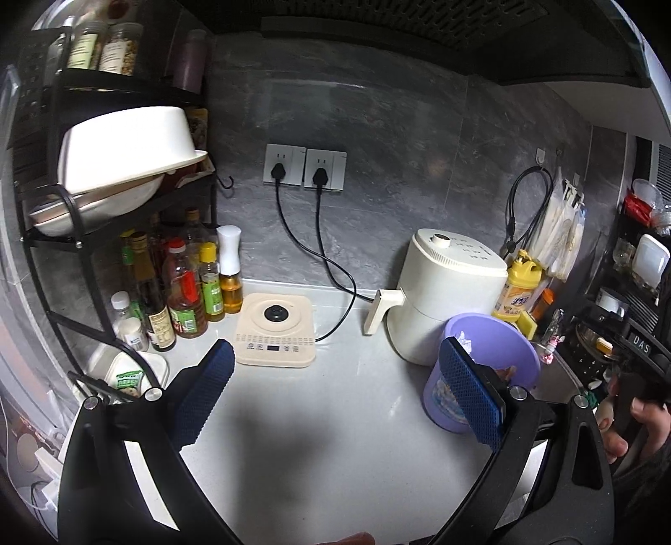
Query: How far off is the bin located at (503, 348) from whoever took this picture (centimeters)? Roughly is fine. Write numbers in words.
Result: forty-one centimetres
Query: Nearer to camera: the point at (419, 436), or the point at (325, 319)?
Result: the point at (419, 436)
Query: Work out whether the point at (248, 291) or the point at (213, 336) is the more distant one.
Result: the point at (248, 291)
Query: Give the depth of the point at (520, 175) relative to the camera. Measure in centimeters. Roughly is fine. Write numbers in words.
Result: fifty-five centimetres
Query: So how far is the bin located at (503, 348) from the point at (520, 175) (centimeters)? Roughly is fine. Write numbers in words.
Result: forty-eight centimetres
